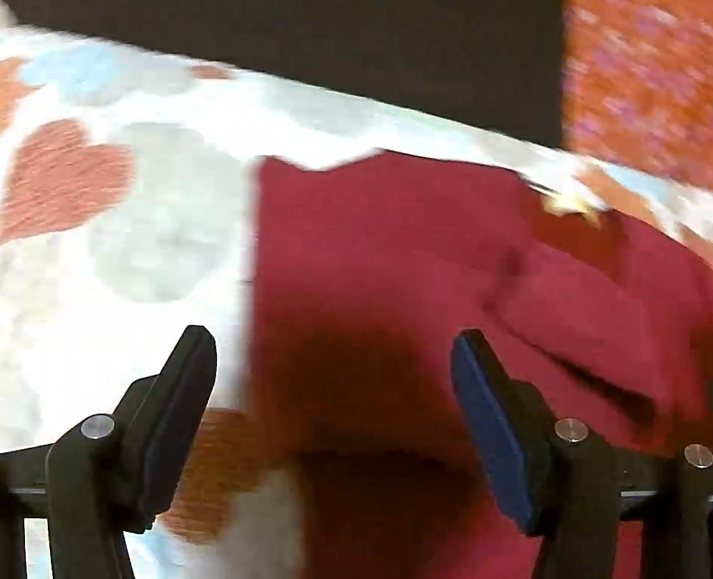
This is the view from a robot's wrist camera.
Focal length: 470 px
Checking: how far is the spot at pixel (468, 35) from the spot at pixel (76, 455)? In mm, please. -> 418
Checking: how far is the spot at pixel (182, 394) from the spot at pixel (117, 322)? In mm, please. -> 142
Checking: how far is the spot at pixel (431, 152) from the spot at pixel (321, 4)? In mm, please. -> 162
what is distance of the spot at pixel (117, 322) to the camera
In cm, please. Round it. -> 21
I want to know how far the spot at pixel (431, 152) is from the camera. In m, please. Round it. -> 0.35
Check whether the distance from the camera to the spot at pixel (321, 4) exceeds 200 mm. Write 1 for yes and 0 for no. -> 1
